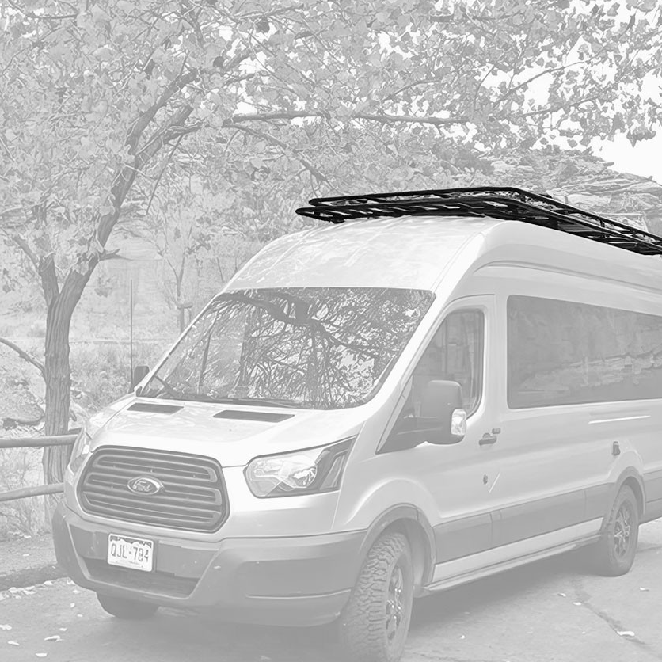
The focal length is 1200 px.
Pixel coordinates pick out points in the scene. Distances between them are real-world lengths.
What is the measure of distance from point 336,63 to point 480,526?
5.14 meters

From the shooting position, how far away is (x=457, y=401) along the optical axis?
648 cm

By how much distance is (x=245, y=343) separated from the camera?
7.31m

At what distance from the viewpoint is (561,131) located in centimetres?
1182

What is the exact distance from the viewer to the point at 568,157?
45.8ft

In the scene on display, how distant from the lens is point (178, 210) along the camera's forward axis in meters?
14.4

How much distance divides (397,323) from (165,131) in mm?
5414

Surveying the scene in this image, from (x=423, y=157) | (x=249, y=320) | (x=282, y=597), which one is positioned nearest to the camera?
(x=282, y=597)

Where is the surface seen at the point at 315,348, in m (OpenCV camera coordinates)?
(-0.09, 0.10, 7.02)

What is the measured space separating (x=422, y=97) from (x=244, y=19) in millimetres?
2740

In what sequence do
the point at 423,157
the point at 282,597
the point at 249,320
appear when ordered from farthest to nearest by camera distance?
the point at 423,157 → the point at 249,320 → the point at 282,597

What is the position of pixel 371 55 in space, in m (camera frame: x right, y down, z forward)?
(0.33, -2.25, 9.82)

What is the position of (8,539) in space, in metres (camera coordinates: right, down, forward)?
(-2.53, 1.64, 9.47)

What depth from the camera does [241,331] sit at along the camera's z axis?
741cm

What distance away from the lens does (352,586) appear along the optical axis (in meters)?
6.27

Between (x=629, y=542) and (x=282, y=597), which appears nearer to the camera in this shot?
(x=282, y=597)

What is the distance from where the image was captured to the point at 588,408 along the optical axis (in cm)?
896

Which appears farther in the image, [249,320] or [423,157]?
[423,157]

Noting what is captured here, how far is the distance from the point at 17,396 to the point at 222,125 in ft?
60.6

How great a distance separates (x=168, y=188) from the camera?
45.2 ft

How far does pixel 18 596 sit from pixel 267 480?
2.81 meters

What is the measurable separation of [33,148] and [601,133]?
5384 mm

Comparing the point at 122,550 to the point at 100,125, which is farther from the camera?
the point at 100,125
